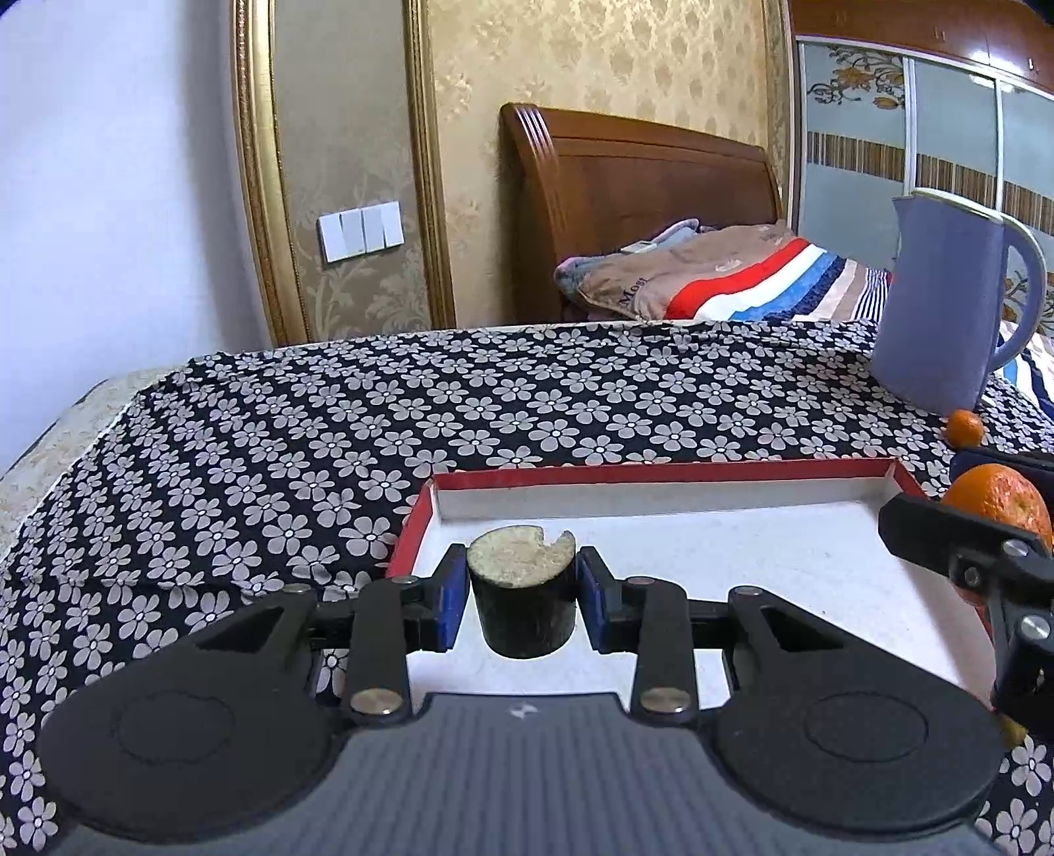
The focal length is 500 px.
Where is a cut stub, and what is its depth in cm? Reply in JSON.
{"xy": [525, 592], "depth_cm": 13.0}
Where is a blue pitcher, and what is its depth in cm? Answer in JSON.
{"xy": [939, 328], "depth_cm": 36.3}
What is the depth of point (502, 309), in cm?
122.9
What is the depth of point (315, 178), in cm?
74.7
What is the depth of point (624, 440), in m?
0.374
